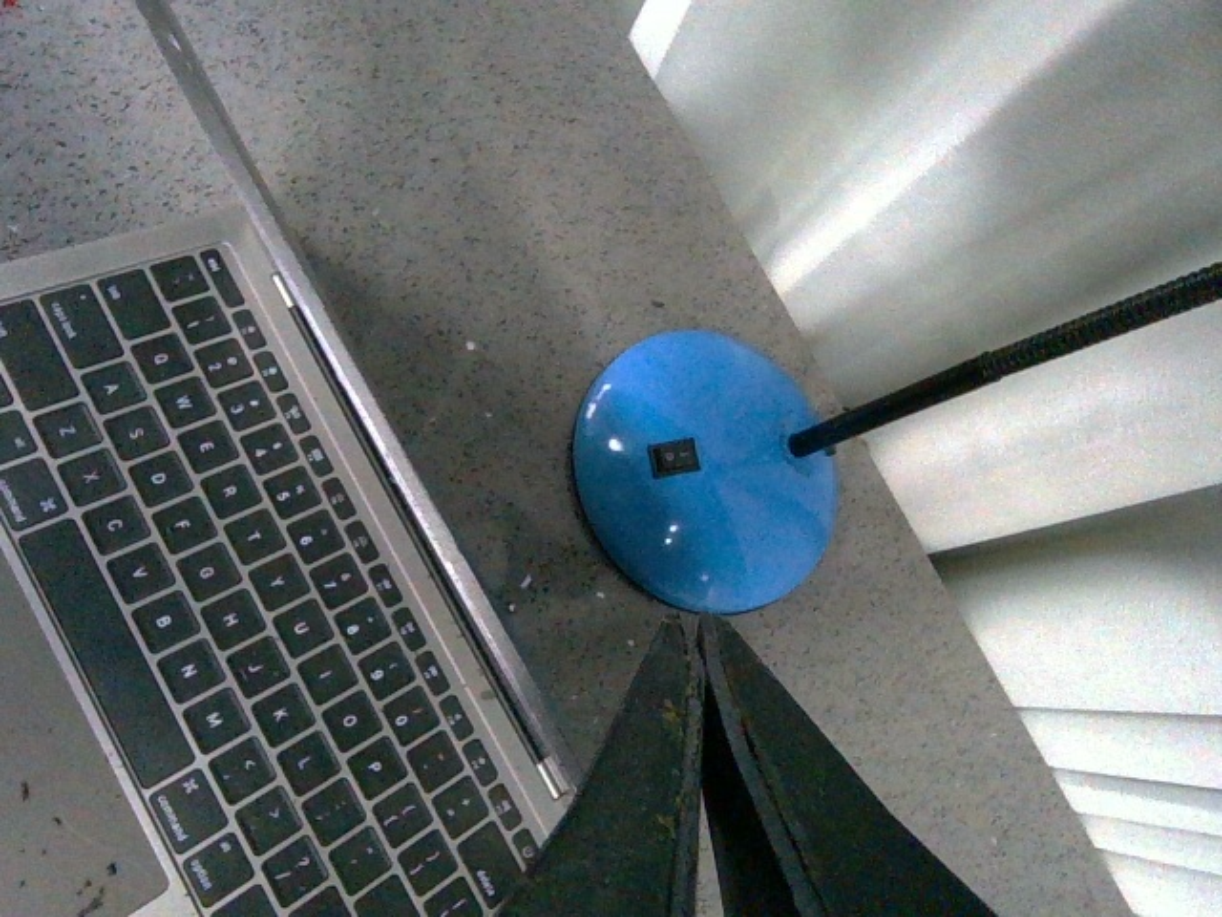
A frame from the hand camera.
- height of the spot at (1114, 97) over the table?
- Its height is 18.4 cm.
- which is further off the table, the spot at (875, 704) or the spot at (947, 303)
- The spot at (947, 303) is higher.
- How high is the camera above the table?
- The camera is at 31.0 cm.
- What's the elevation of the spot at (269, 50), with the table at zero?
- It's 0.0 cm up.
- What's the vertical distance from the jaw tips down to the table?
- I'd estimate 21.8 cm.
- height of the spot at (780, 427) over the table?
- It's 2.8 cm up.
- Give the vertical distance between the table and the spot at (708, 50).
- Its height is 4.1 cm.
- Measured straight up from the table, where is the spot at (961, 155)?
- It's 13.4 cm up.
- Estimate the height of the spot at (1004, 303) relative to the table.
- It's 9.6 cm up.
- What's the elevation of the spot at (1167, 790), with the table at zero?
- It's 5.8 cm up.
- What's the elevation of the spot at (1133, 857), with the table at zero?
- It's 1.5 cm up.
